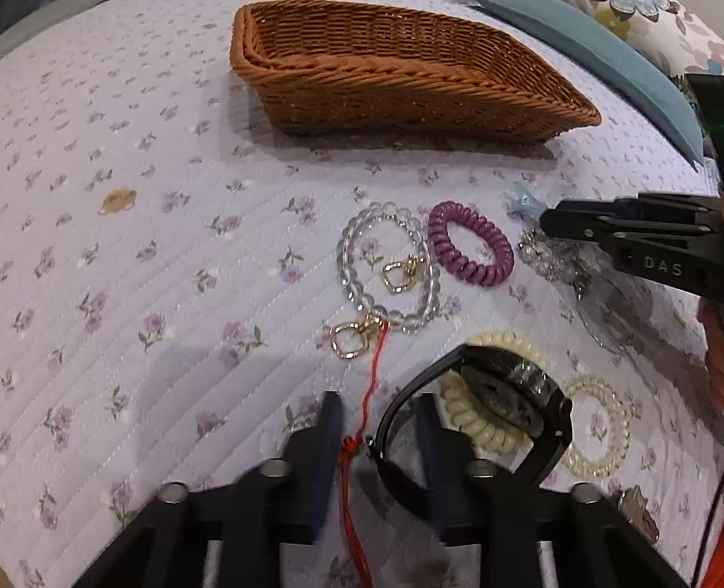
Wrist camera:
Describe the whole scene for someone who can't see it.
A brown wicker basket sits on a quilted, flowery bed cover, with a black watch, a clear beaded bracelet, coiled hair ties and other small accessories spread out in front of it. Dark gripper fingers reach in from the bottom edge, close to the watch and a red string. Another black device comes in from the right, and pillows or cushions can be seen in the upper right corner.
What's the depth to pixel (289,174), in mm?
182
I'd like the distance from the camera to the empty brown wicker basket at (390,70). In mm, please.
161
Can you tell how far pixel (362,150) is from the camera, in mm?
210
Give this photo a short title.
Accessories Beside a Wicker Basket
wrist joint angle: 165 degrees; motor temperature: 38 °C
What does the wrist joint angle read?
165 degrees
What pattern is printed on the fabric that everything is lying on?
It has small purple flowers with green leaves scattered over a pale background.
